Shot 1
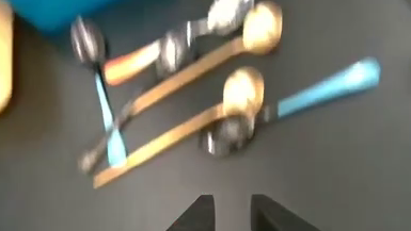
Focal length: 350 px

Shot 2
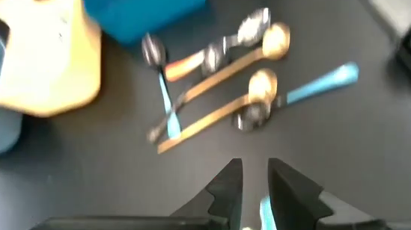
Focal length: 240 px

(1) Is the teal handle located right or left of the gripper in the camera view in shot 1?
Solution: Right.
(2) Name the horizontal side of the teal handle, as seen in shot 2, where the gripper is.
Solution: Left.
